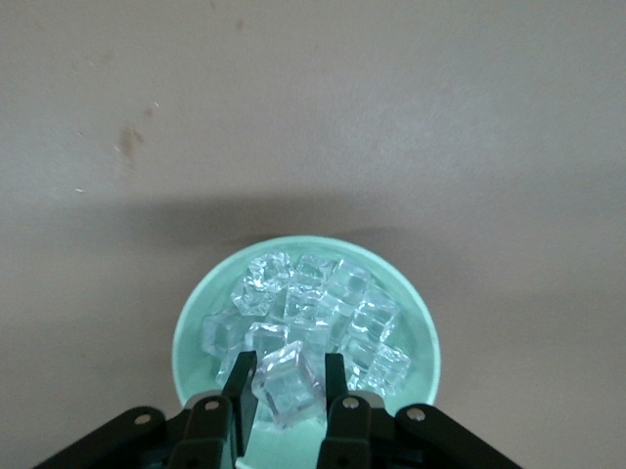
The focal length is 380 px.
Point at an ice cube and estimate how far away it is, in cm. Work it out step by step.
Pixel: (389, 366)
Edges: (371, 363), (404, 379)
Size in pixels = √((404 − 371)² + (379 − 363)²) = 37 px
True size ≈ 2.0 cm
Distance from the camera = focal length × true size ÷ size in pixels = 380 × 2.0 ÷ 37 = 20.5 cm
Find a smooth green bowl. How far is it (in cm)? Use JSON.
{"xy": [294, 447], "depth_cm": 21.9}
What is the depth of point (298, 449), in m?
0.218
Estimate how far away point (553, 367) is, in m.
0.243
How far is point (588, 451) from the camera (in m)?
0.251
